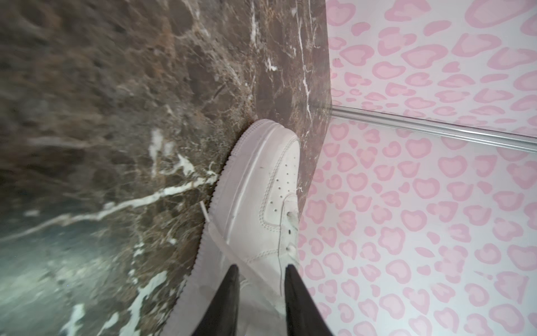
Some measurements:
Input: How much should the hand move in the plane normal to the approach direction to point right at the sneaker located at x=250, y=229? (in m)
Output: left: 0.007, down: 0.026
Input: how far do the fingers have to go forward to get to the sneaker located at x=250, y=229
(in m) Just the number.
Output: 0.058
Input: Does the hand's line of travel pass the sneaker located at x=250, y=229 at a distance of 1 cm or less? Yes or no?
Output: no
